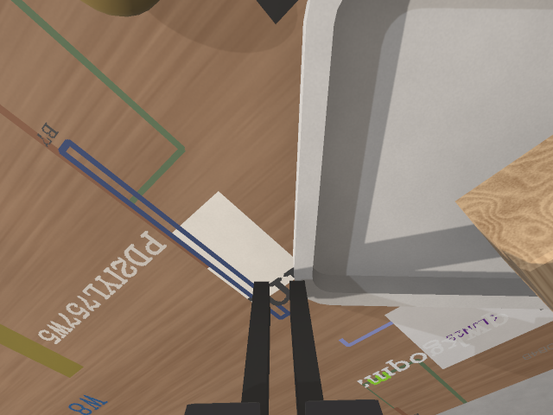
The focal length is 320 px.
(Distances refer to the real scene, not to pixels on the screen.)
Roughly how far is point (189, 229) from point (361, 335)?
0.340ft

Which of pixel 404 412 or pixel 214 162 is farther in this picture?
pixel 404 412

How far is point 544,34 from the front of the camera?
0.304ft

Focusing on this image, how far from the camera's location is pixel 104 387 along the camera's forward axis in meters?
0.192

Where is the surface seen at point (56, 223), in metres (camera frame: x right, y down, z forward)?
(-0.092, 0.007, 0.133)

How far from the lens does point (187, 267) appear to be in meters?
0.143

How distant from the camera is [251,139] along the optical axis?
113 millimetres

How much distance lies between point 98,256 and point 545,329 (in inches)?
8.65

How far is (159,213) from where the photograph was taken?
129 millimetres

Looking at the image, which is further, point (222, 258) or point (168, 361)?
point (168, 361)

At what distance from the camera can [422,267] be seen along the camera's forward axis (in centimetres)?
13.7

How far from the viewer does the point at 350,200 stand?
121 mm

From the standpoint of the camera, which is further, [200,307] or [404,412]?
[404,412]

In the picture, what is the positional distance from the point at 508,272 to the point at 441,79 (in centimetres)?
9.3

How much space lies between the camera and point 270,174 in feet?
0.393

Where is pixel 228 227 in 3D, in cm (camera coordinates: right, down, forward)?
(-2.0, 0.8, 13.2)

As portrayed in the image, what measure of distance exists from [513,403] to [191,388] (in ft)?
5.571
